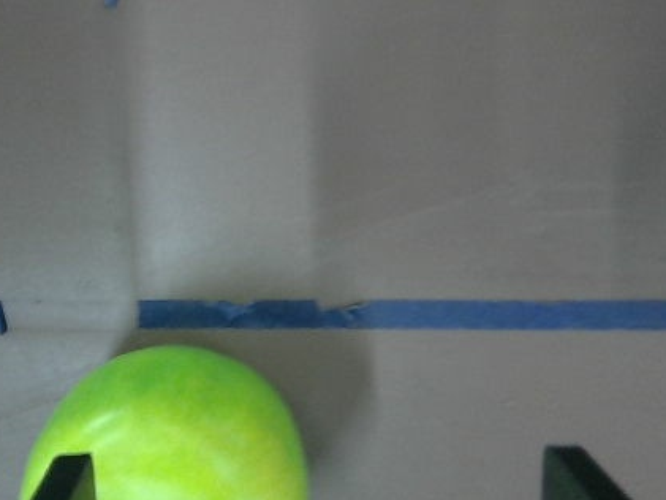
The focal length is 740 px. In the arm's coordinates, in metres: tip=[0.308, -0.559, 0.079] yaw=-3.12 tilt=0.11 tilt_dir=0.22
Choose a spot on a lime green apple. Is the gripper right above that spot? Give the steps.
Lime green apple: at (190, 439)
Spot straight below the gripper: (322, 346)
Gap right in the image ≈ -0.032 m
Gap up in the image ≈ -0.007 m
Image right, in the arm's axes = (cos(yaw), sin(yaw)) = (cos(-3.12), sin(-3.12)) = (-1.000, -0.022)
Image up, in the arm's axes = (-sin(yaw), cos(yaw)) = (0.022, -1.000)
Move = gap right × image right + gap up × image up = -0.032 × (-1.000, -0.022) + (-0.007) × (0.022, -1.000) = (0.032, 0.008) m
Goal = tip + move = (0.308, -0.559) + (0.032, 0.008) = (0.340, -0.551) m
Distance to move = √(0.032² + 0.008²) = 0.033 m
Lined up (within 0.02 m)? 0.033 ≥ 0.02, so no
